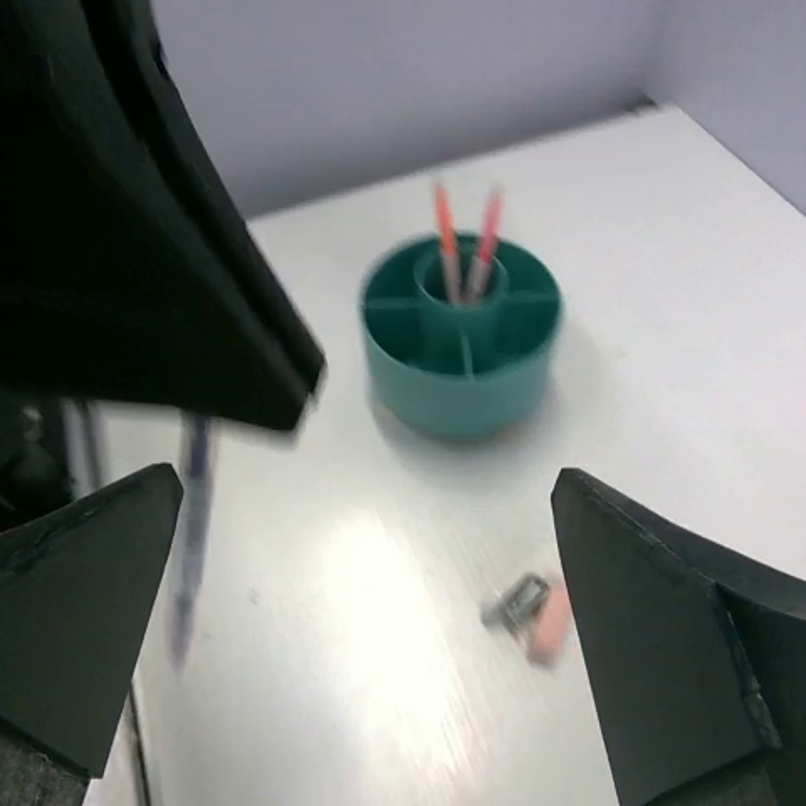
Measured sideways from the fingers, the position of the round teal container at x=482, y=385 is 69 millimetres to the right.
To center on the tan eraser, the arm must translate right.
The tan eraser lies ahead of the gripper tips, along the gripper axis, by 80 millimetres.
